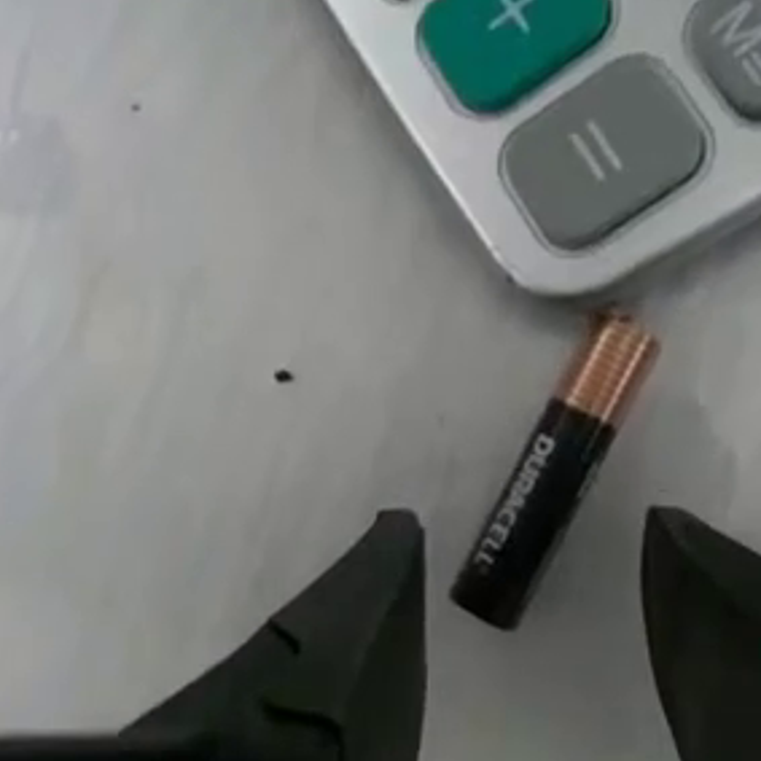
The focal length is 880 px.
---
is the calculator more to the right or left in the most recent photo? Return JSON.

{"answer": "right"}

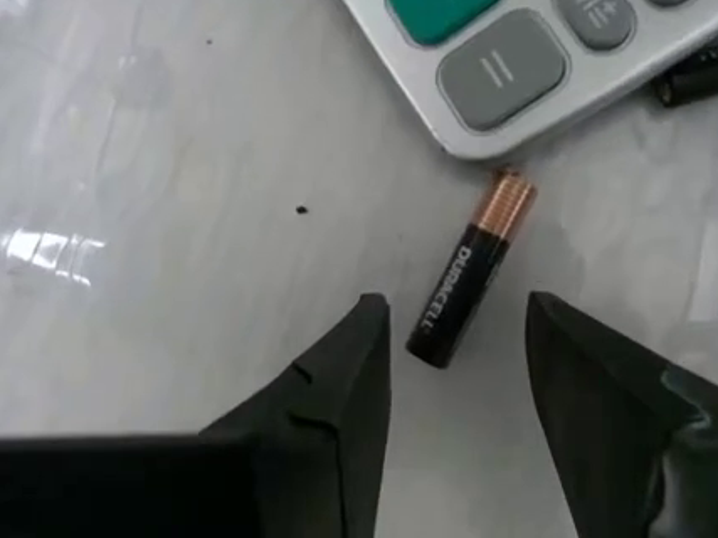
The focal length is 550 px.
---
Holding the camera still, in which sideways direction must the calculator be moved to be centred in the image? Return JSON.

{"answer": "left"}

